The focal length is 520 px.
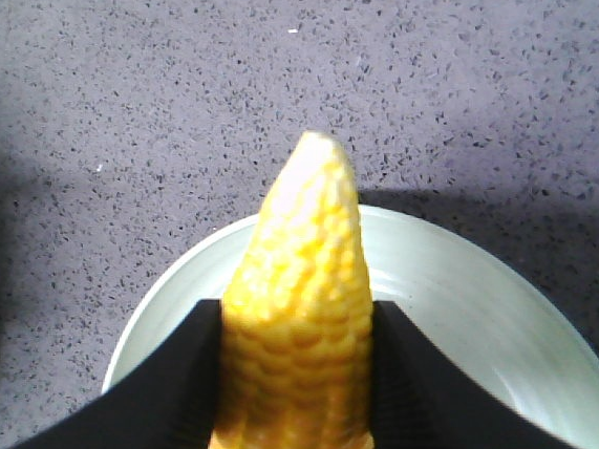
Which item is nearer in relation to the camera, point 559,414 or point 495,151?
point 559,414

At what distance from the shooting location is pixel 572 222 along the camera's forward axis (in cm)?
17.8

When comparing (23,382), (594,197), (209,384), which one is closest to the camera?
(209,384)

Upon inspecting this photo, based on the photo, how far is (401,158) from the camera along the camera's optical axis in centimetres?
20.5

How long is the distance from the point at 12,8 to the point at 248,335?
1.002 ft

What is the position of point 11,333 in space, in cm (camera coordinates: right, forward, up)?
(-15.8, 28.9, -5.9)

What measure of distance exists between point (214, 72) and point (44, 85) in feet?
0.375

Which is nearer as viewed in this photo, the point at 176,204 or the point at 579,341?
the point at 579,341

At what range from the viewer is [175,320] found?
22.1 centimetres

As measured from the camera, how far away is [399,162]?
20.5 cm

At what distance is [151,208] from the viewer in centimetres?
25.7

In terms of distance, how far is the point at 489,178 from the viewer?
19.1 cm

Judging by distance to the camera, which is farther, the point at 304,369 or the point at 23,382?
the point at 23,382

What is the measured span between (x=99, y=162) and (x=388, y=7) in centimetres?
16.4

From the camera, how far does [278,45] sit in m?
0.235

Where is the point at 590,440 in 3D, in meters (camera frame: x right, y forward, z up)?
(0.083, 0.152, -0.062)

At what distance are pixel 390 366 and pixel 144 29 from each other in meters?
0.235

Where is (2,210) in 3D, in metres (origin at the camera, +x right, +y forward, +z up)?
(-0.170, 0.301, 0.008)

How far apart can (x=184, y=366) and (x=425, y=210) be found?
133mm

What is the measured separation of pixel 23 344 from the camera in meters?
0.285

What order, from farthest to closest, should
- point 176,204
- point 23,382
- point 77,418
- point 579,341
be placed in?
point 23,382 → point 176,204 → point 579,341 → point 77,418

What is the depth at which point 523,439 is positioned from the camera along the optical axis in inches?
2.73
